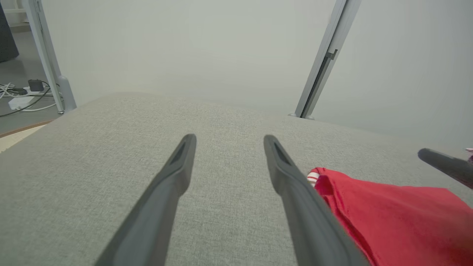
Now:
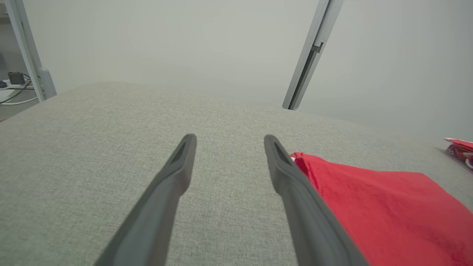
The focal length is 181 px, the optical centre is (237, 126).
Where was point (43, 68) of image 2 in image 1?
[62, 76]
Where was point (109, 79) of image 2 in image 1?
[126, 87]
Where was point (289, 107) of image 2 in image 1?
[301, 114]
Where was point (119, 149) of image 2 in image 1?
[145, 163]
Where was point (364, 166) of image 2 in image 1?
[385, 180]
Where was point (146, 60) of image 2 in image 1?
[162, 68]
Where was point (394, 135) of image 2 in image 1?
[414, 145]
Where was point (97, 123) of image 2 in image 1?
[122, 137]
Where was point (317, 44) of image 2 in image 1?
[332, 51]
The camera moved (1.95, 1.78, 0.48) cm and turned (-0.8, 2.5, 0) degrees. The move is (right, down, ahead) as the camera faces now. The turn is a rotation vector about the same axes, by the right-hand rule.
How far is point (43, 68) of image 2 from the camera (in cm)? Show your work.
In image 1: (62, 76)
Lens distortion: too large to triangulate
Estimated depth ≈ 71.0 cm
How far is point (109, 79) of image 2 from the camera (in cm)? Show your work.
In image 1: (126, 87)
Lens distortion: small
Corrected for the turn = (126, 87) rotated by (0.8, -2.5, 0) degrees = (114, 83)
Parallax in x = 114 - 109 = 5 px, too small to triangulate
Estimated depth ≈ 72.6 cm
